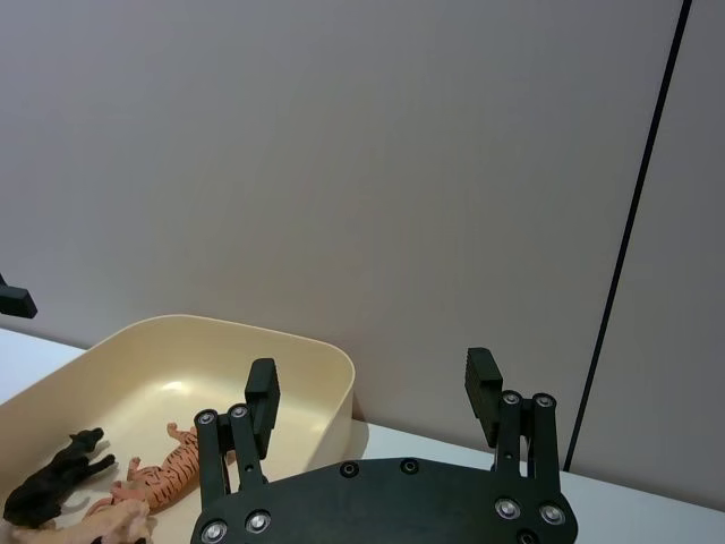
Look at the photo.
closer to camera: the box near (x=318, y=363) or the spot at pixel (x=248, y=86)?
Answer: The nearer one is the spot at pixel (x=248, y=86).
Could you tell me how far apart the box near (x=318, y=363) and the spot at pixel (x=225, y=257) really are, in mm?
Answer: Roughly 130 mm.
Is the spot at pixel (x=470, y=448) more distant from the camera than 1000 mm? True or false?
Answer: False
